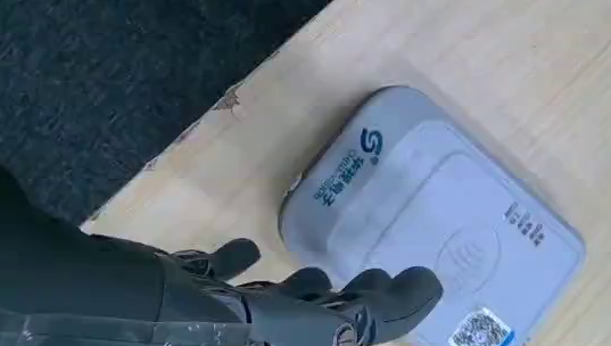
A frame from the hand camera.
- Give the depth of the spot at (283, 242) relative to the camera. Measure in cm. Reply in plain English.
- Maybe 20.5 cm.
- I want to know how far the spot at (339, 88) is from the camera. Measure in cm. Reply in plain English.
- Approximately 20.5 cm.
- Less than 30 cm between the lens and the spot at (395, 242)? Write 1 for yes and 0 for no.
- 1
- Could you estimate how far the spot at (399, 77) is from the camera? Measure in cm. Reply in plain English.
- I'd say 20.7 cm.
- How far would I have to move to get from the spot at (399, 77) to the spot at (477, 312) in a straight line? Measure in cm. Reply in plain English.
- That's roughly 10.6 cm.
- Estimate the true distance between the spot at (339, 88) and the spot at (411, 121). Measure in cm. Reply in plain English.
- approx 3.3 cm
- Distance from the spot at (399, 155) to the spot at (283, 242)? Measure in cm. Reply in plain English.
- Roughly 5.9 cm.
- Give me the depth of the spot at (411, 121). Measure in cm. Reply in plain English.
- Estimated at 19.5 cm.
